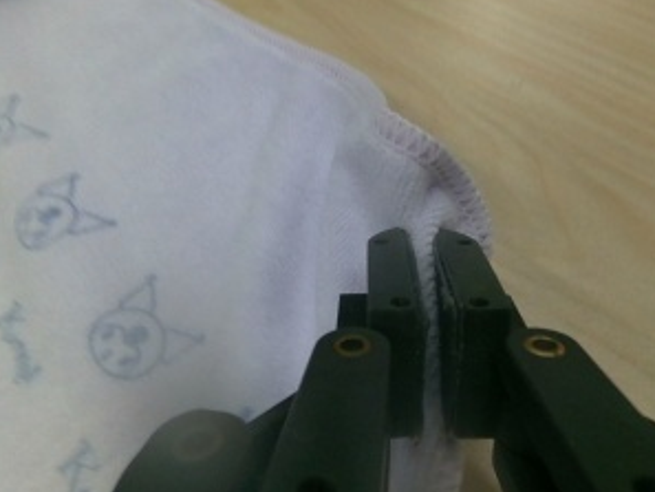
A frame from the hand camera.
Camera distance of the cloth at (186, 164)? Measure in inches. 7.0 inches
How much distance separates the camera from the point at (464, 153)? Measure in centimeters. 15.3 centimeters
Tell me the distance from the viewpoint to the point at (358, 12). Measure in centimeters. 20.5 centimeters
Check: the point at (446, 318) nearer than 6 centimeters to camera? nope
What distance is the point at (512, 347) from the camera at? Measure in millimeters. 65 millimeters
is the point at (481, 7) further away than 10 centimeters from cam yep
